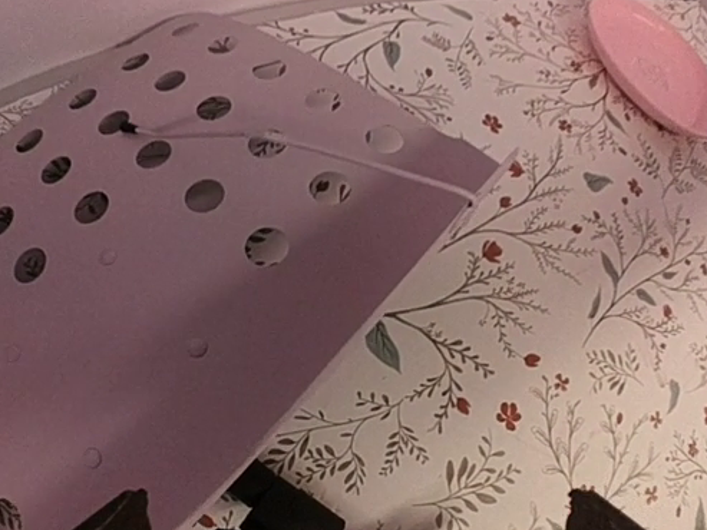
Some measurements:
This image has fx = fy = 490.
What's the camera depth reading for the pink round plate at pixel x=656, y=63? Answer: 0.448 m
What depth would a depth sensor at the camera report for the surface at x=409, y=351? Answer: 0.273 m
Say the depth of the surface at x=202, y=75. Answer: 0.269 m
